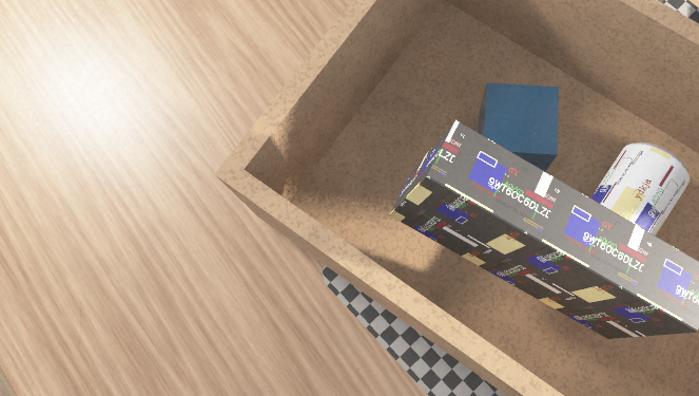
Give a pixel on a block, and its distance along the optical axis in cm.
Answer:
(522, 120), 46.0 cm

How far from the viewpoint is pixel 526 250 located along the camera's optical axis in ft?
1.155

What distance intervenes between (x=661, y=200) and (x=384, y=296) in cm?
21.9

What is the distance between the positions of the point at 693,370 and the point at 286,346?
30.7 centimetres

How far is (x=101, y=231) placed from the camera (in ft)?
1.738

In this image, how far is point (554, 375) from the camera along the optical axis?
462mm

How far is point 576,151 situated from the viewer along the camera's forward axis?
1.655ft

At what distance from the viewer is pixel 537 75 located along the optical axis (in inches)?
20.64

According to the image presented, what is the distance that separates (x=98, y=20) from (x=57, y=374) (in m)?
0.307

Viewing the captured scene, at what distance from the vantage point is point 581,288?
1.186ft

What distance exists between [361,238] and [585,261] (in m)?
0.207

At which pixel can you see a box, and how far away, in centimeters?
(551,240), 33.3 centimeters

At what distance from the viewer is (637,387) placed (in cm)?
45.5

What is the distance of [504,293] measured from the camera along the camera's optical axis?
48.1 cm

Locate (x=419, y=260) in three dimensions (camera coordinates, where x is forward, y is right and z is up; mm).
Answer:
(494, 55, -49)

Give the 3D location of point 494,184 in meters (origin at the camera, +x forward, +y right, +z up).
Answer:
(0.336, 0.078, 0.007)
